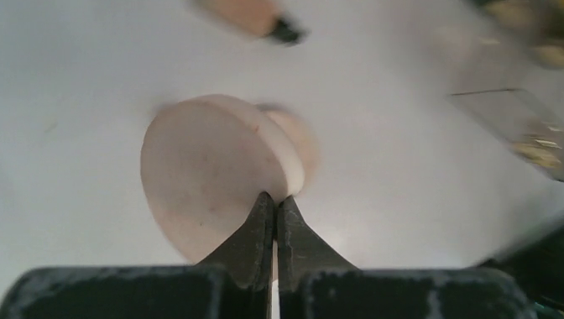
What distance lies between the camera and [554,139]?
0.290 m

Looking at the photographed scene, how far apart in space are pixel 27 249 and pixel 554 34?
55.0cm

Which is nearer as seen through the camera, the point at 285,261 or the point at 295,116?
the point at 285,261

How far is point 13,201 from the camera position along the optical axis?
28.6cm

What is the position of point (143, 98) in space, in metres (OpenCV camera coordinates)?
(-0.120, -0.053, 0.312)

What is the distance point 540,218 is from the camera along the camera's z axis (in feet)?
1.513

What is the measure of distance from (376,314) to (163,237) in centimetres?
31.8

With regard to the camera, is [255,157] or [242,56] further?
[242,56]

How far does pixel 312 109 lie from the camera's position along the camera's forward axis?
14.15 inches

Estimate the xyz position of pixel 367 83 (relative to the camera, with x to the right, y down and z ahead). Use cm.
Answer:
(8.9, -8.0, 37.7)

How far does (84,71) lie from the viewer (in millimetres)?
297

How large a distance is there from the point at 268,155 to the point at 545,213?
1.591 feet

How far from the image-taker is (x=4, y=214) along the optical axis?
0.285 metres

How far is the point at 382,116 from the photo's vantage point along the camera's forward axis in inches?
15.12

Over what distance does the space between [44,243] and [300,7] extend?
309 millimetres

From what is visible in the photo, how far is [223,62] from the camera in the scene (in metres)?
0.331

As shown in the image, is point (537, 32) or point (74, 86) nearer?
point (74, 86)

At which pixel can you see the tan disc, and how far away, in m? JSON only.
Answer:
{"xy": [203, 173], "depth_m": 0.148}
